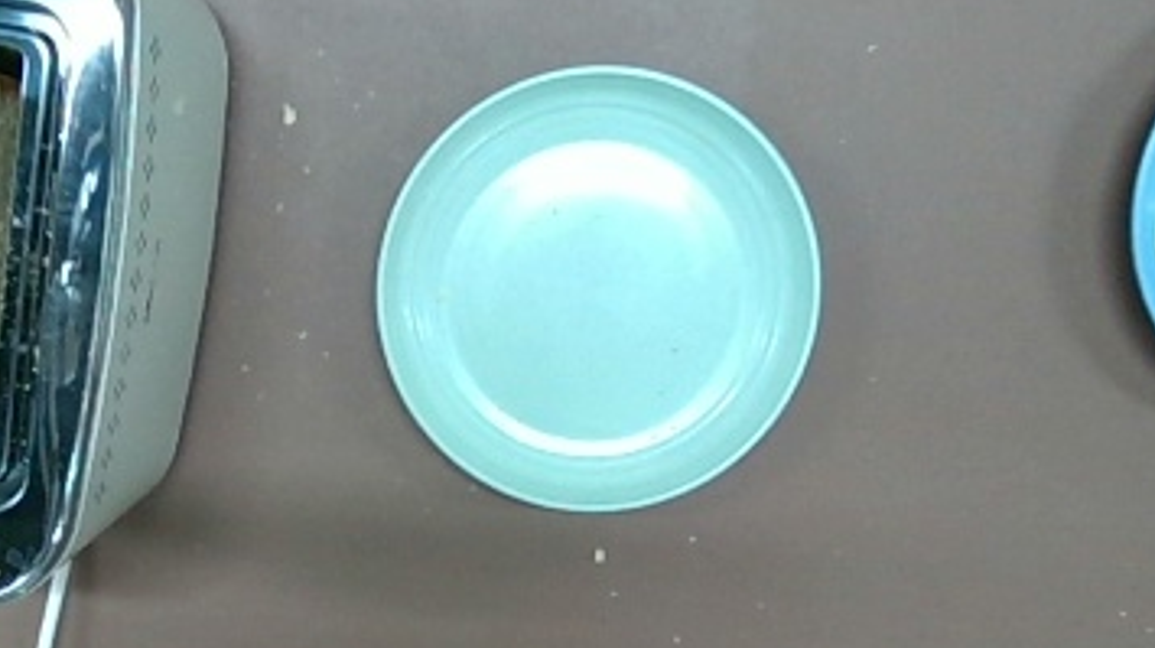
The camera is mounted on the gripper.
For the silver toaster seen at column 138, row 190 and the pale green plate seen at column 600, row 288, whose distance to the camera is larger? the pale green plate
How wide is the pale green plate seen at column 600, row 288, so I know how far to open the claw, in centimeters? 20.1 centimeters
